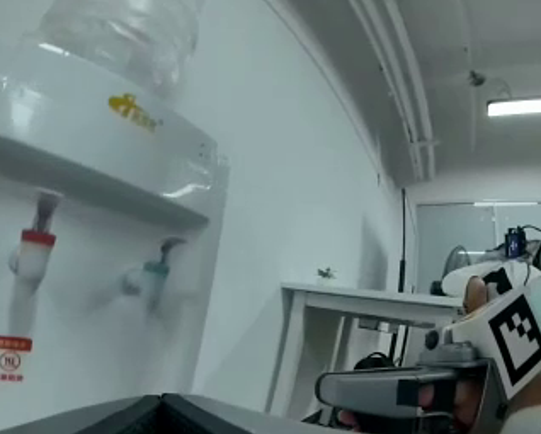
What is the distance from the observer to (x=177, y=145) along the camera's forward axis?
0.265 meters

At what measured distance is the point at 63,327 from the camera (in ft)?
0.534

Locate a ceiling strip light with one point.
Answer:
[536, 102]

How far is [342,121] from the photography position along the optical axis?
203.1cm

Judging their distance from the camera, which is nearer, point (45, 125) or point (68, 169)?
point (45, 125)

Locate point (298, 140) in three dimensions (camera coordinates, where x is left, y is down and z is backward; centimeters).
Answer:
(-14.0, -35.8, -128.0)

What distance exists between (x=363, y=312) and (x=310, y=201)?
0.593m

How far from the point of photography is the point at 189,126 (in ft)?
0.933

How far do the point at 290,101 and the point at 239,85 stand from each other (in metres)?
0.408

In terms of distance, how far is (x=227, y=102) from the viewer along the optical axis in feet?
2.785

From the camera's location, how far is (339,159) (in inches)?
71.39

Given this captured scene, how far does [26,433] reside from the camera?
32 mm

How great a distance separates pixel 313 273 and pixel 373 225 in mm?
1479

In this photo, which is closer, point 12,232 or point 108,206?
point 12,232

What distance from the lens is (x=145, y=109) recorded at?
0.234 m

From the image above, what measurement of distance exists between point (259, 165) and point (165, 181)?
732 mm

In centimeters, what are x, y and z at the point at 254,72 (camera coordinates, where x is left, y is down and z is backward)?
(3.2, -58.7, -103.6)

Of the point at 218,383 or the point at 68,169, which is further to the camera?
the point at 218,383
